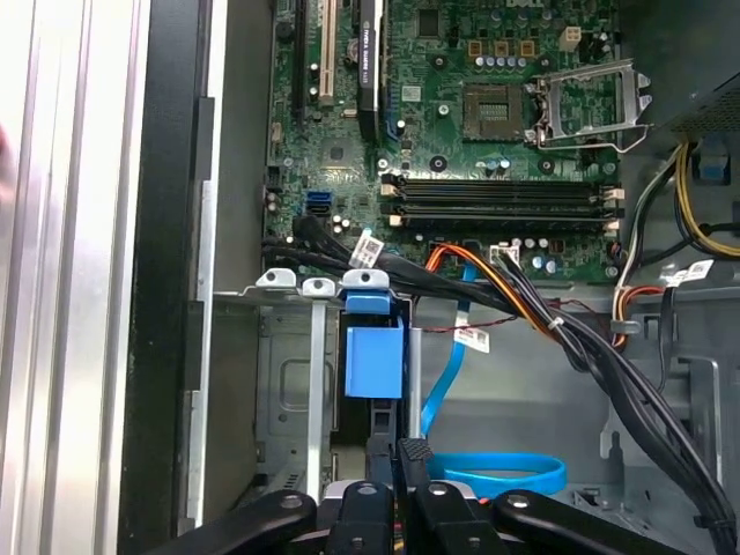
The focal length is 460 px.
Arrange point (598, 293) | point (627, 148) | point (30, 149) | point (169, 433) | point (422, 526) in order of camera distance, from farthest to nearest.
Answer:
1. point (30, 149)
2. point (598, 293)
3. point (627, 148)
4. point (169, 433)
5. point (422, 526)

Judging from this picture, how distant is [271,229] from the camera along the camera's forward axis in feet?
1.031

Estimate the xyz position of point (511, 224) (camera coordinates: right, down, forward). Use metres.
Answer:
(0.091, -0.037, 0.290)

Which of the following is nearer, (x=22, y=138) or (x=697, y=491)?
(x=697, y=491)

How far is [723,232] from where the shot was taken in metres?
0.318

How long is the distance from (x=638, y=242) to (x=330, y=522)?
290 mm

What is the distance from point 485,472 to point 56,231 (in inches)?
13.57

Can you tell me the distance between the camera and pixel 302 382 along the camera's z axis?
0.325 metres

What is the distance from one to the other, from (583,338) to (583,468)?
0.403 feet

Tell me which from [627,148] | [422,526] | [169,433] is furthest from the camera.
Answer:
[627,148]

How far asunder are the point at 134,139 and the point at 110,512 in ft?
0.910

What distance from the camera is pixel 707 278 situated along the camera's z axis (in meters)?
0.227

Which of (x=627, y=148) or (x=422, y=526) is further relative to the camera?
(x=627, y=148)

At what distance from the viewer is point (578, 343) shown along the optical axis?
0.819ft

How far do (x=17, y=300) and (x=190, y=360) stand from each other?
0.270m

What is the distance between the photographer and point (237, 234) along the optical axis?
258 millimetres

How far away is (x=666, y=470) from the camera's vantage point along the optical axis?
19.7 centimetres

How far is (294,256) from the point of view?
0.887 feet

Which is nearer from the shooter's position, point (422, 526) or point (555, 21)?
point (422, 526)

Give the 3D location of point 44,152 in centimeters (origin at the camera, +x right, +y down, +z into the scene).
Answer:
(-24.9, -10.1, 35.0)

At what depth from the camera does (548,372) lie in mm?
325

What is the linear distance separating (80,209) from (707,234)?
1.500 ft

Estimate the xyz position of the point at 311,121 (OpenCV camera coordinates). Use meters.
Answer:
(-0.039, -0.114, 0.325)
